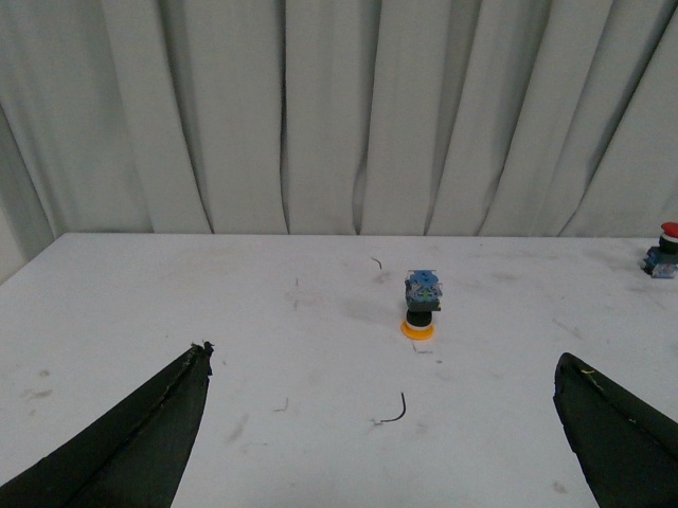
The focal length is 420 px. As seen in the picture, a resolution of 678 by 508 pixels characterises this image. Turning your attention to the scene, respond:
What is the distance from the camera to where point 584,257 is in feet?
2.13

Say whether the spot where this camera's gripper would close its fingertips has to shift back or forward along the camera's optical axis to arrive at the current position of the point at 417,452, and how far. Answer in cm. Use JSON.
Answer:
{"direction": "forward", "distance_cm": 26.1}

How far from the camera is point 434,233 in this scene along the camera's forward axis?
693 millimetres

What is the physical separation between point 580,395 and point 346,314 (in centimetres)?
43.3

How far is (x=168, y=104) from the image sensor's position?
1.811 feet

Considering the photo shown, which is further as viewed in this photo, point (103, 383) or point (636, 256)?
point (636, 256)

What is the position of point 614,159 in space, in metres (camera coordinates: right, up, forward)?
(0.399, 0.146, 0.607)

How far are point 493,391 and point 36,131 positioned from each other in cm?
66.4

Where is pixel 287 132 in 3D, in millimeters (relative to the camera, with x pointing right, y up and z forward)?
(-72, 173, 577)

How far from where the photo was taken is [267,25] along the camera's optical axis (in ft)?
1.64

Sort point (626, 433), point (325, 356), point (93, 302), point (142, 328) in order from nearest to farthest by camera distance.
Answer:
1. point (626, 433)
2. point (325, 356)
3. point (142, 328)
4. point (93, 302)

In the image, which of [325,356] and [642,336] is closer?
[325,356]

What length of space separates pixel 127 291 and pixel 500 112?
553 mm

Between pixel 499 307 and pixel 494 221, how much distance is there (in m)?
0.19

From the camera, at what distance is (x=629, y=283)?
23.26 inches

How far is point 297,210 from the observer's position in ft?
2.17

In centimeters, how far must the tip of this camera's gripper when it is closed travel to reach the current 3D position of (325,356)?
36.8

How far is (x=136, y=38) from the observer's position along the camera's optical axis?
0.50 meters

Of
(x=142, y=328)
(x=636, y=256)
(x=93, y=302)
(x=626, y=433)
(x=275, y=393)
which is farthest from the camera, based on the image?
(x=636, y=256)

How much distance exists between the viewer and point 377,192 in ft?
2.09

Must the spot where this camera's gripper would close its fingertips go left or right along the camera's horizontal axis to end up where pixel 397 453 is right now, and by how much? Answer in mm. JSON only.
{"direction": "right", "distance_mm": 41}

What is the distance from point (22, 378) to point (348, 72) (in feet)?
1.63

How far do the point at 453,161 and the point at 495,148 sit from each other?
61mm

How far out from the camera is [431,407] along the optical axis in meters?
0.40

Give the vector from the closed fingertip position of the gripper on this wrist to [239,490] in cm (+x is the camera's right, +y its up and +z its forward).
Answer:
(-8.8, -16.0, 22.8)

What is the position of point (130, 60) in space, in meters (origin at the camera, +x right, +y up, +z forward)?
(-0.258, 0.245, 0.516)

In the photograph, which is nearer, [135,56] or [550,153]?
[135,56]
